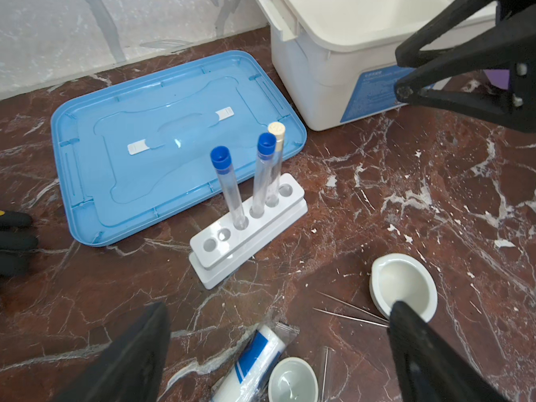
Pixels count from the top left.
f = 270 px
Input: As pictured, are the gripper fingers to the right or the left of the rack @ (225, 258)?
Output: right
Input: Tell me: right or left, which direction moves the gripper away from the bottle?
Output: right
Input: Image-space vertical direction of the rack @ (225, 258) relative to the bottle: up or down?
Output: up
